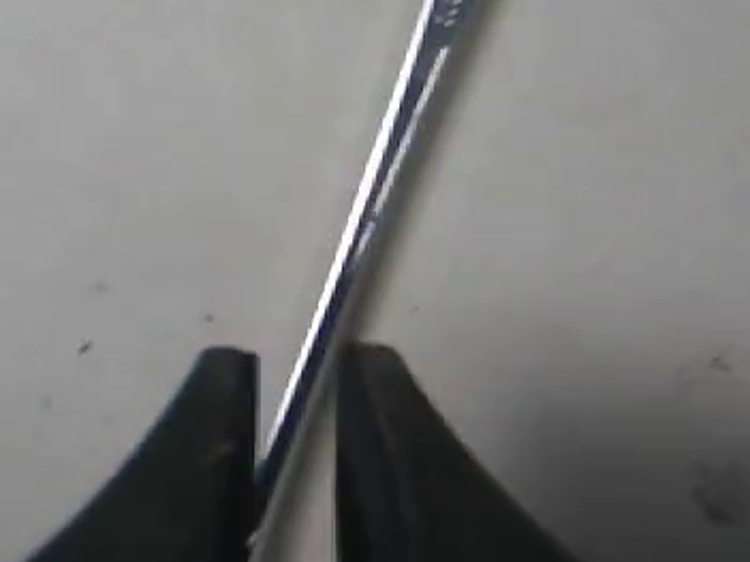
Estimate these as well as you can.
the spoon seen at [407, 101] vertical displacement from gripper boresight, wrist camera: up by 17 millimeters
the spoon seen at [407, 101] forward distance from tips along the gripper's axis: 66 millimeters
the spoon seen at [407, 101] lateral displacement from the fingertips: right by 18 millimeters
